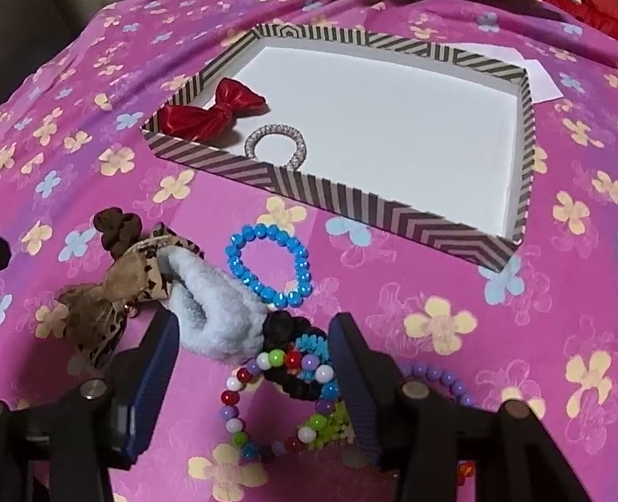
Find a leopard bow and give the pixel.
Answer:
(113, 296)

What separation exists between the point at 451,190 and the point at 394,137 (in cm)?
7.3

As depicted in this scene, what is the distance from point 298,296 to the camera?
8.98 inches

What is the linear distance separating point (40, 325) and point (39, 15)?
4.706 ft

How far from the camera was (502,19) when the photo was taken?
0.390m

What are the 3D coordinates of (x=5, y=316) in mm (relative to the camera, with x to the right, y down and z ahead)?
(-278, 69, 244)

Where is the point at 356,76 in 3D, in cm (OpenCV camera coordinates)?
(5.7, -18.6, 35.7)

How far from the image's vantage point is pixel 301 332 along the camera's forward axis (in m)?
0.200

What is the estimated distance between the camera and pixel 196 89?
34.4 centimetres

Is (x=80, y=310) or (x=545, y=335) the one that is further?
(x=80, y=310)

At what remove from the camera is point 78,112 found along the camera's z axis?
39.1cm

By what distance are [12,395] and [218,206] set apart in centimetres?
24.4

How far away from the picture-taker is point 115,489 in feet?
0.558

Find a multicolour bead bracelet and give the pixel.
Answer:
[261,390]

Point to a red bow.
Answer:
(213,113)

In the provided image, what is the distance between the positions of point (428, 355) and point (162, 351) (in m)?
0.163

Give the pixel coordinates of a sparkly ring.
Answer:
(275, 146)

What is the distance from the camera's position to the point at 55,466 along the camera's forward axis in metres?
0.047

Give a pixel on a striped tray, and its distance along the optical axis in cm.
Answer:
[325, 196], 25.1 cm

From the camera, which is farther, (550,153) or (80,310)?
(550,153)

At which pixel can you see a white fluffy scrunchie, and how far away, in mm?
(213,308), 186 mm

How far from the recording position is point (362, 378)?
0.290 ft

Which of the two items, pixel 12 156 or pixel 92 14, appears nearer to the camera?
pixel 12 156
